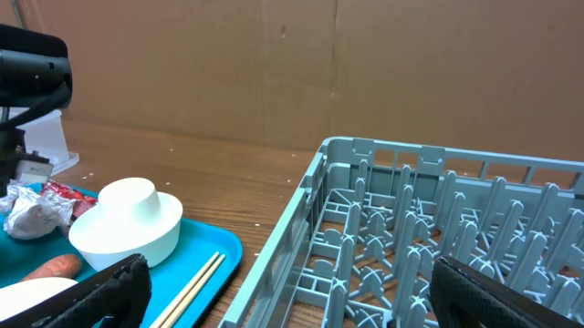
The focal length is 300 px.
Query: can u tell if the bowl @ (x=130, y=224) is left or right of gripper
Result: left
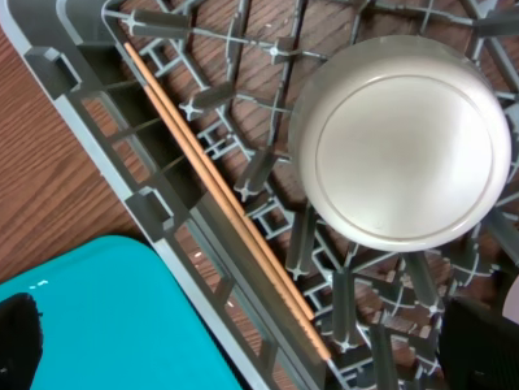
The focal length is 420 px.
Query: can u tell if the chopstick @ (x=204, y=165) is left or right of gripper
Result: left
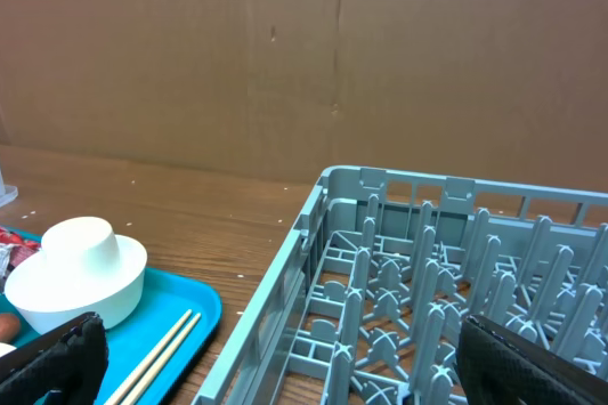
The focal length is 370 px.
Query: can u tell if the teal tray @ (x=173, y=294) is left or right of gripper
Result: left
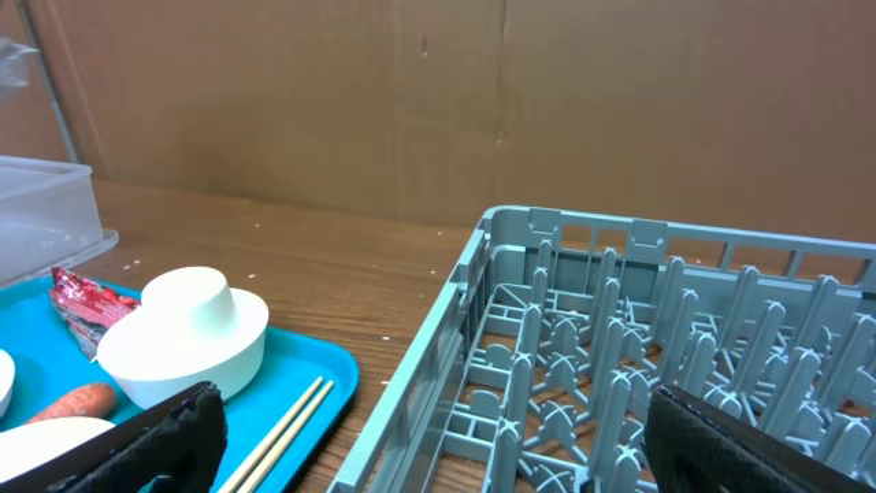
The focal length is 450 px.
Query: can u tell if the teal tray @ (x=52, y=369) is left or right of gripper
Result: left
